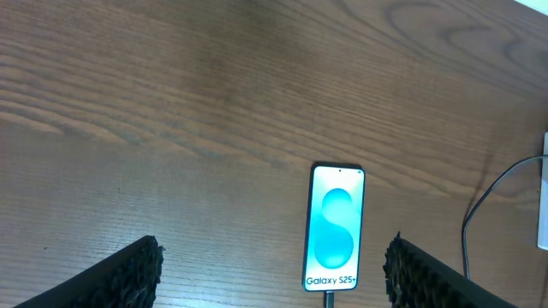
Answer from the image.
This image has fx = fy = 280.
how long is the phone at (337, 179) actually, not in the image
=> Approx. 0.159 metres
